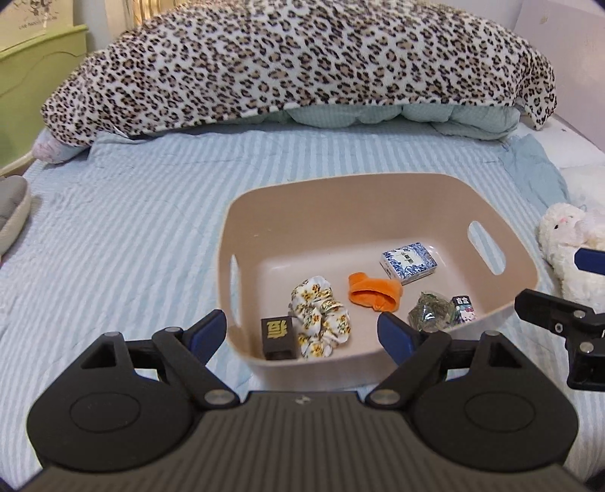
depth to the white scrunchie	28.5 centimeters
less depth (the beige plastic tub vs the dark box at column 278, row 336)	the dark box
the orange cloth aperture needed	3.6 centimeters
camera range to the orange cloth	32.0 centimeters
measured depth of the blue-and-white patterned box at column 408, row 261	34.3 centimeters
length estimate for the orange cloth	6.2 centimeters
